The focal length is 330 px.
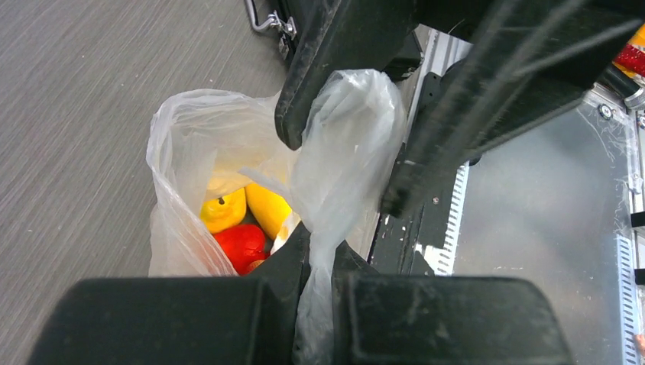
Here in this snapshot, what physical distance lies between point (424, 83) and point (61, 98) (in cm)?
52.2

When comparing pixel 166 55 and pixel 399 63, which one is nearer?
pixel 166 55

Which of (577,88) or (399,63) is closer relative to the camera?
(577,88)

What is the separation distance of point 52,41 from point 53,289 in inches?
11.66

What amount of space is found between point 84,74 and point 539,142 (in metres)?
0.745

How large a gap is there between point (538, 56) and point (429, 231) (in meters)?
0.441

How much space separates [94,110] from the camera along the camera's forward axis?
39.3 centimetres

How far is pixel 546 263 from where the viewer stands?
21.33 inches

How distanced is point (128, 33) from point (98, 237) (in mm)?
270

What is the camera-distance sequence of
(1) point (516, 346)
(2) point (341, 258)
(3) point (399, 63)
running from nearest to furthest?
(1) point (516, 346)
(2) point (341, 258)
(3) point (399, 63)

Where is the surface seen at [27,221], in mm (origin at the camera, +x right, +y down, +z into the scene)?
(-306, 40, 339)

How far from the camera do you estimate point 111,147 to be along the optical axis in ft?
1.267

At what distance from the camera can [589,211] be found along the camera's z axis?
0.615m

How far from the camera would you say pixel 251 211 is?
1.317 ft

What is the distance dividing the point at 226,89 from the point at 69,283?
0.957 ft

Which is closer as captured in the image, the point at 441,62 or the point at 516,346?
the point at 516,346

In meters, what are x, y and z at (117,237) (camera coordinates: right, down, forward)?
(-0.226, 0.061, 0.360)

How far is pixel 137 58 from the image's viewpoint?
0.430 m

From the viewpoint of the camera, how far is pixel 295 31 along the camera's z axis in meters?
0.439

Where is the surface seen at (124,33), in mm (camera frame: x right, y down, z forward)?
(-263, -197, 434)

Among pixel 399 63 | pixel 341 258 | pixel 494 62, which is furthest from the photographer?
pixel 399 63

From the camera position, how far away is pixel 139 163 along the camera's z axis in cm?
39.1

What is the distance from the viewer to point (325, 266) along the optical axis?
3.59 inches
